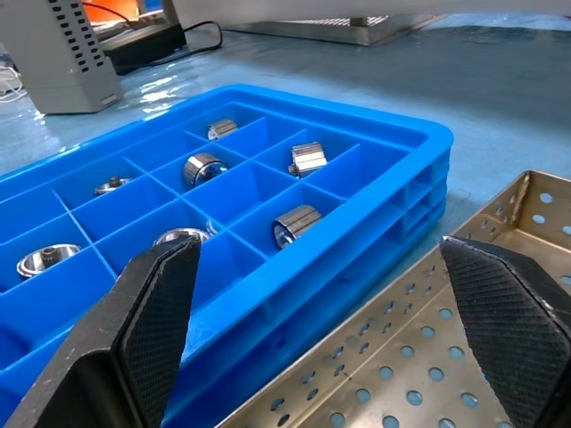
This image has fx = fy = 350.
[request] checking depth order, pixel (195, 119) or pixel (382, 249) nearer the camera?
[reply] That would be pixel (382, 249).
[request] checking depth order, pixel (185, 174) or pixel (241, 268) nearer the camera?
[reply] That would be pixel (241, 268).
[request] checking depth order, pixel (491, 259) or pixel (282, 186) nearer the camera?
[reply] That would be pixel (491, 259).
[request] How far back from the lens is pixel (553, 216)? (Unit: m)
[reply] I'd estimate 0.189 metres.
